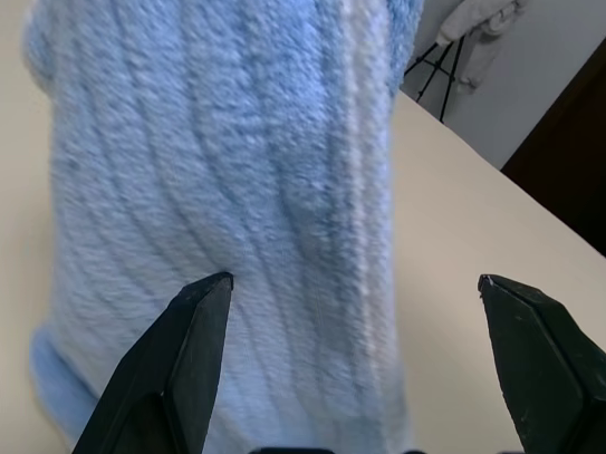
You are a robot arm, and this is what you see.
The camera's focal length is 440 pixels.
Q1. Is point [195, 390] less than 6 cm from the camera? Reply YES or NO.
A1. NO.

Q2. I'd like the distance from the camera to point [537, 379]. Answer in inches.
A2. 3.4 in.

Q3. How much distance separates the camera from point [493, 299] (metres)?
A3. 0.106 m.

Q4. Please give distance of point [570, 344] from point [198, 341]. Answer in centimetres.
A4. 7.3 cm.

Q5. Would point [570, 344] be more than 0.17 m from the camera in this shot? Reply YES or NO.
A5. NO.

